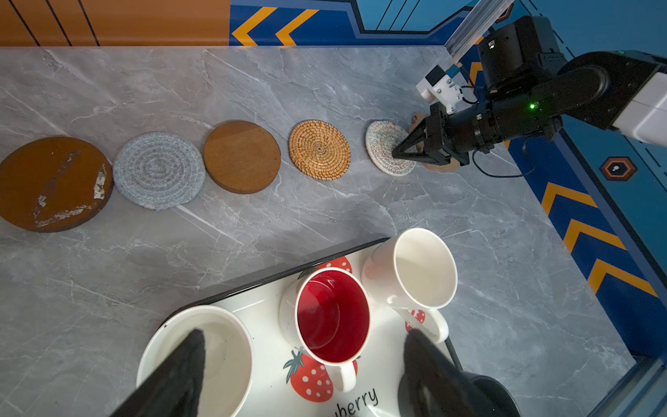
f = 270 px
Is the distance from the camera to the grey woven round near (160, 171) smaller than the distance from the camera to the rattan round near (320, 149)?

yes

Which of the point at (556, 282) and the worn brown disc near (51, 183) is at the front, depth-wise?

the worn brown disc near (51, 183)

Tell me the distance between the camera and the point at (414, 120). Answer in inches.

about 21.6 in

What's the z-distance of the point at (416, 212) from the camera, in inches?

about 18.6 in

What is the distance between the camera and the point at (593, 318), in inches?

about 21.5 in

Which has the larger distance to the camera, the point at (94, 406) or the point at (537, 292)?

the point at (537, 292)

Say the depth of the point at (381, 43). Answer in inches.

about 24.8 in

